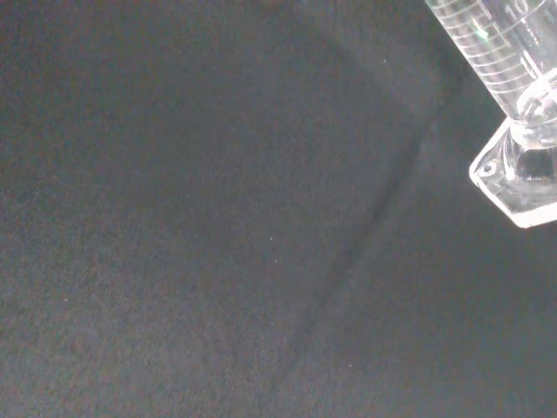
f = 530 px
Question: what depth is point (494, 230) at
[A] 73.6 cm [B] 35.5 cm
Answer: B

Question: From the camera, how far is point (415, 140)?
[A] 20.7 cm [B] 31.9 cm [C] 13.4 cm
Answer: B

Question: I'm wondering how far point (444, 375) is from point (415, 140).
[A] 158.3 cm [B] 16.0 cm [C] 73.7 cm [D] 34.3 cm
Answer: B

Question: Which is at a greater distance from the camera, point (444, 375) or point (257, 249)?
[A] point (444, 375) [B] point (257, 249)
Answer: A

